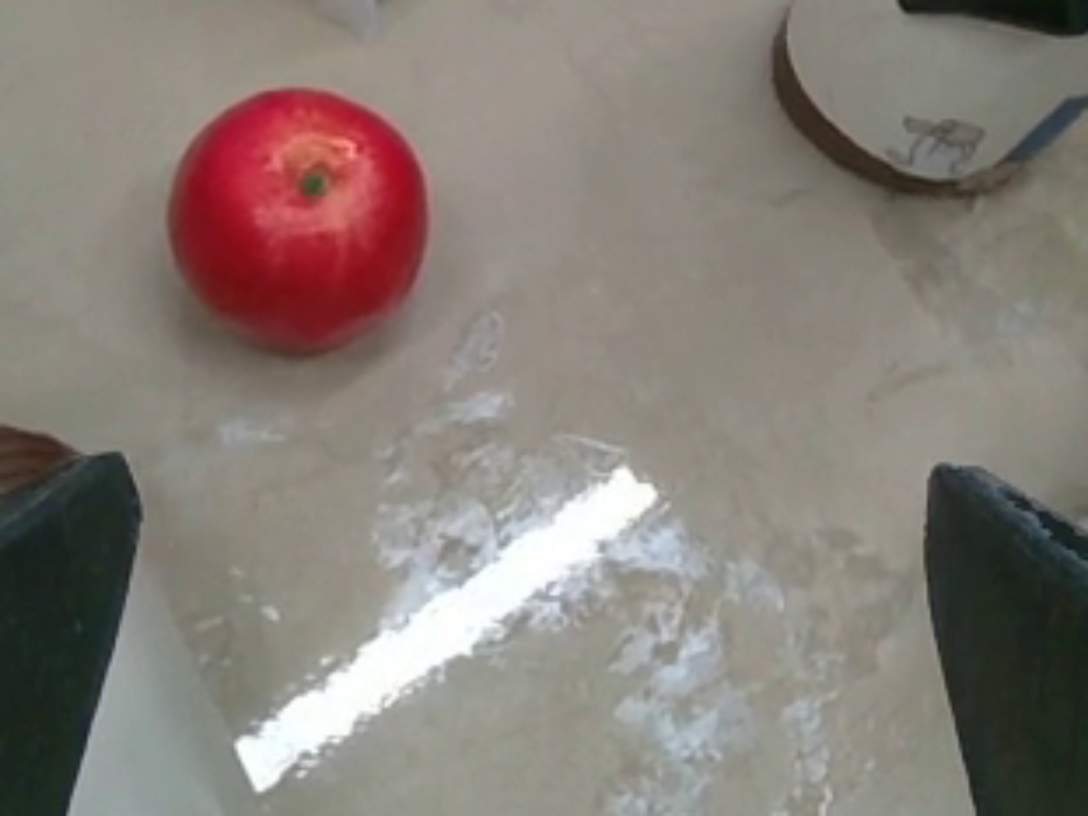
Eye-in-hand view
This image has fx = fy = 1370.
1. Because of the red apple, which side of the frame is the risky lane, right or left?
Left
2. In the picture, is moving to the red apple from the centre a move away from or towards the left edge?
Towards
